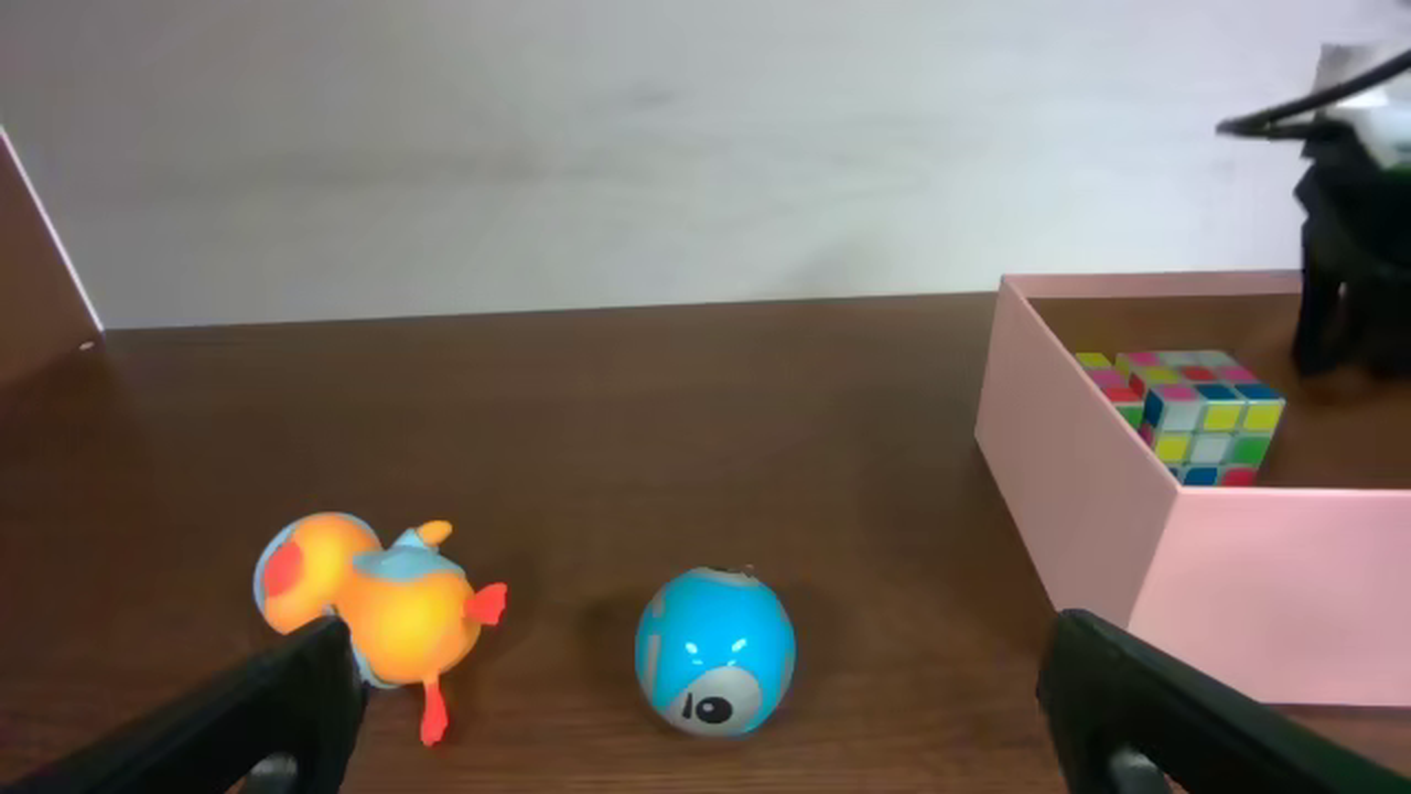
Input: From the camera, how far is the ball? Round it.
Output: 24 centimeters
Input: Before I do anything, I need to know how wide the ball is. Round it.
Output: 6 centimeters
Input: From where this photo was taken, how far away is the duck? Round it.
Output: 27 centimeters
